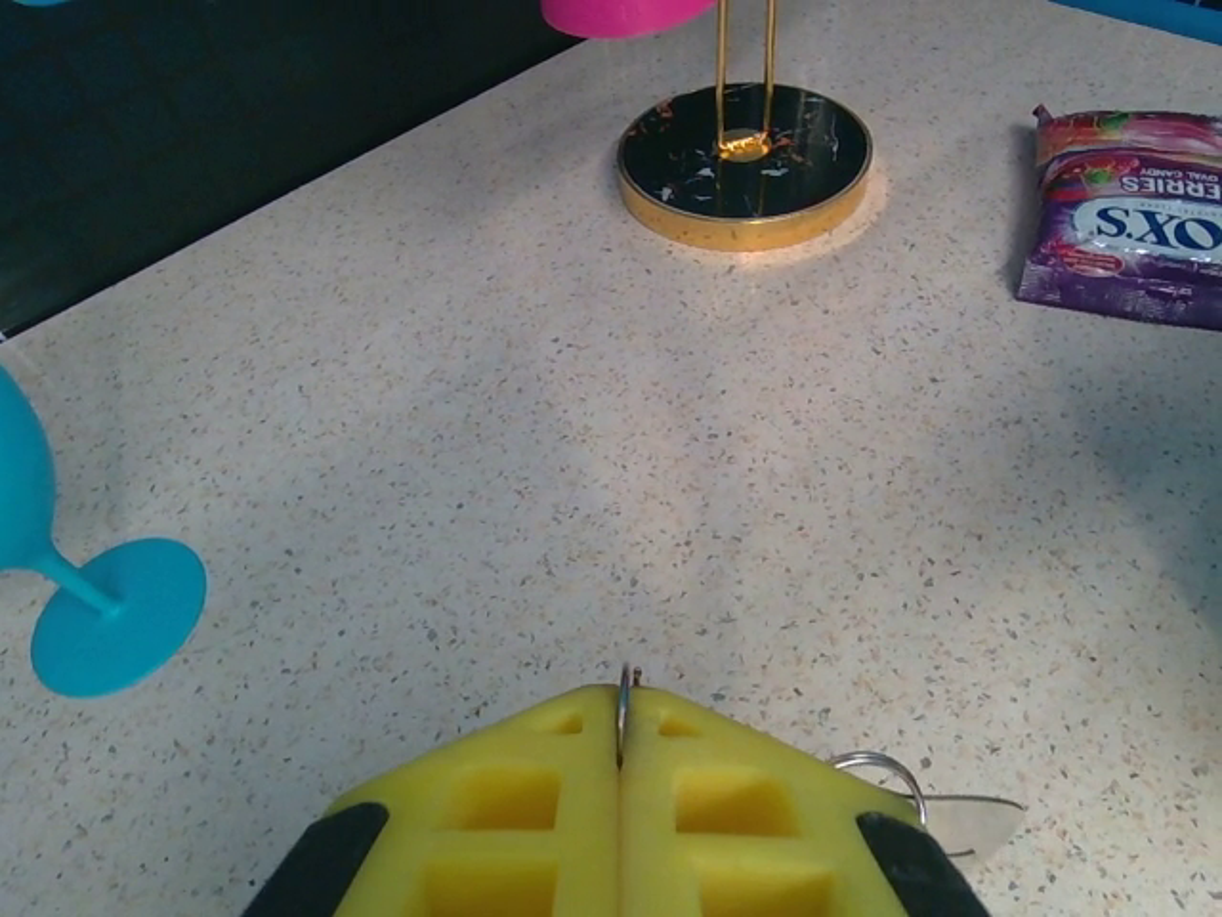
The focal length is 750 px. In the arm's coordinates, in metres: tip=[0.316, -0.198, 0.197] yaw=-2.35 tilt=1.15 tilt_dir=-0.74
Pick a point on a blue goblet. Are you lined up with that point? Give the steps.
Blue goblet: pixel (125, 610)
Going straight down, the gripper lands: below the picture
Offset right in the picture ~ -0.234 m
Offset up in the picture ~ 0.115 m
Picture right, in the arm's axes = (cos(yaw), sin(yaw)) = (cos(-2.35), sin(-2.35)) = (-0.703, -0.711)
Picture up, in the arm's axes = (-sin(yaw), cos(yaw)) = (0.711, -0.703)
Move = offset right * picture right + offset up * picture up = -0.234 * (-0.703, -0.711) + 0.115 * (0.711, -0.703) = (0.246, 0.086) m
Goal = tip + move = (0.316, -0.198) + (0.246, 0.086) = (0.562, -0.112) m
Distance to move = sqrt(0.246**2 + 0.086**2) = 0.261 m
Lined up (within 0.02 m)? 0.261 >= 0.02, so no
